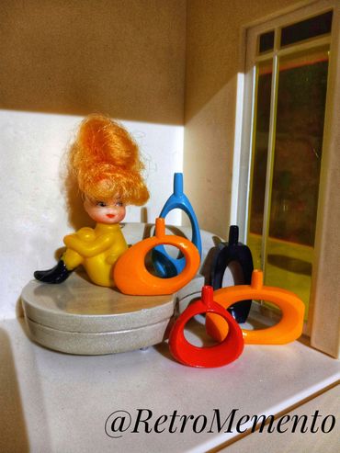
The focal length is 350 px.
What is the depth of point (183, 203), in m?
0.201
